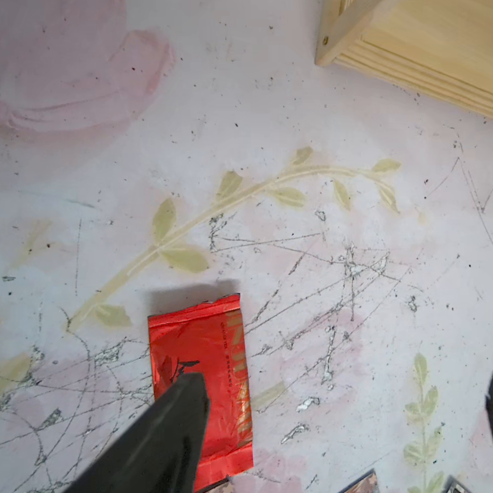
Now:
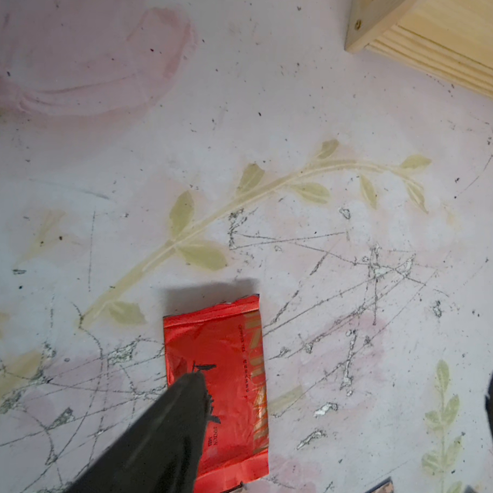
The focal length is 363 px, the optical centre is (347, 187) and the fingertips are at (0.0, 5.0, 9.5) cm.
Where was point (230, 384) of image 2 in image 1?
[213, 380]
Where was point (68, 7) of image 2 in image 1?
[54, 31]
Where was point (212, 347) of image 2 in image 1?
[195, 345]
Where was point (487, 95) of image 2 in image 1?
[450, 101]
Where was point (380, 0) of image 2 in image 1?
[344, 17]
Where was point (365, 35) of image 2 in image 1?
[332, 49]
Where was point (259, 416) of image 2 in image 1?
[243, 409]
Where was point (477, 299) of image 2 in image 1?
[450, 294]
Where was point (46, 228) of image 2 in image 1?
[34, 237]
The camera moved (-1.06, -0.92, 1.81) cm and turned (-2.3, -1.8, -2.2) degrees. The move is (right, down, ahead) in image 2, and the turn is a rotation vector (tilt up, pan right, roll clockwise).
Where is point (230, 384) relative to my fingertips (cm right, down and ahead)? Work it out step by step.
In image 1: (213, 380)
Lens distortion: small
Corrected for the turn = (213, 380) rotated by (2.3, 1.8, 2.2) degrees = (222, 355)
Parallax in y = 355 - 384 = -29 px
Pixels from centre = 355 - 187 = 168 px
Depth = (focal length * move down - pixels from centre * move ahead) / parallax = (363 * (-0.92) - 168 * 1.81) / (-29) = (-333.96 - 304.08) / (-29) = -638.04 / (-29) = 22.0 cm
Right of the camera ~ -7.1 cm
Down from the camera ~ 11.2 cm
From the fingertips = (right, down, depth) - fingertips = (-7.1, 11.2, 22.0) - (0.0, 5.0, 9.5) = (-7.1, 6.2, 12.5) cm
Between the fingers? no
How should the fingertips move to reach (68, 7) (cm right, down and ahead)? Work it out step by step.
In image 1: (54, 31)
Lens distortion: small
Corrected for the turn = (54, 31) rotated by (2.3, 1.8, 2.2) degrees = (74, 7)
Parallax in x = 74 - 68 = 6 px, too small to triangulate
Depth by eye ~ 19.4 cm
Right of the camera ~ -14.9 cm
Down from the camera ~ -9.0 cm
From the fingertips = (right, down, depth) - fingertips = (-14.9, -9.0, 19.4) - (0.0, 5.0, 9.5) = (-14.9, -14.0, 9.9) cm
Between the fingers? no
